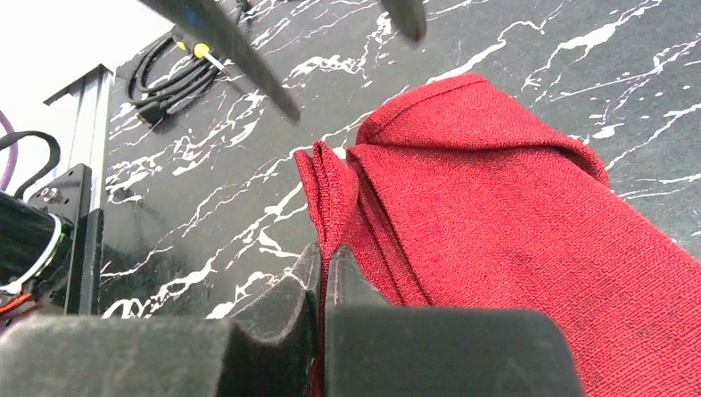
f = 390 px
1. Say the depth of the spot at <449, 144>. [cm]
The depth is 18.7 cm.
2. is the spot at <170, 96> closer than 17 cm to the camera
No.
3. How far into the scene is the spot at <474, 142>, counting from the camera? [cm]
Around 18.2 cm.
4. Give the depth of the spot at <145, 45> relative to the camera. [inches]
Roughly 19.3 in.
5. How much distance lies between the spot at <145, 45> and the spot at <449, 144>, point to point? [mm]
They're about 464 mm apart.
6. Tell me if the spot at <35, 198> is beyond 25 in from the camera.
No.
